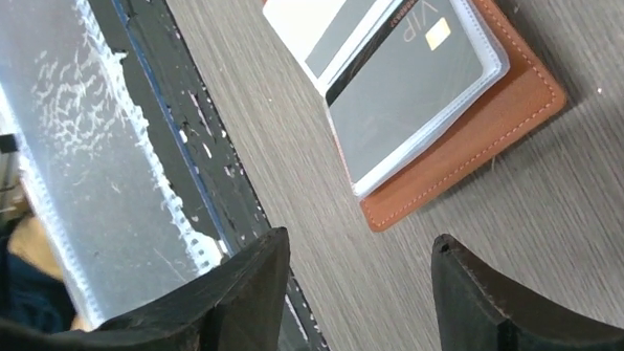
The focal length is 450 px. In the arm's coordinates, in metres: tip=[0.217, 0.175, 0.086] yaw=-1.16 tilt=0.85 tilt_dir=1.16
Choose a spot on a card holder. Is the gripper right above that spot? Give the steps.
Card holder: pixel (484, 135)
Where the gripper would land: (466, 187)
Error right in the picture ≈ 0.017 m
Error up in the picture ≈ 0.030 m
Picture right, in the arm's axes = (cos(yaw), sin(yaw)) = (cos(-1.16), sin(-1.16)) = (0.399, -0.917)
Picture up, in the arm's axes = (-sin(yaw), cos(yaw)) = (0.917, 0.399)
Move = error right × picture right + error up × picture up = 0.017 × (0.399, -0.917) + 0.030 × (0.917, 0.399) = (0.034, -0.004) m
New position = tip + move = (0.217, 0.175) + (0.034, -0.004) = (0.251, 0.171) m
Length of the move = √(0.034² + (-0.004)²) = 0.034 m
Lined up (within 0.02 m)? 0.034 ≥ 0.02, so no
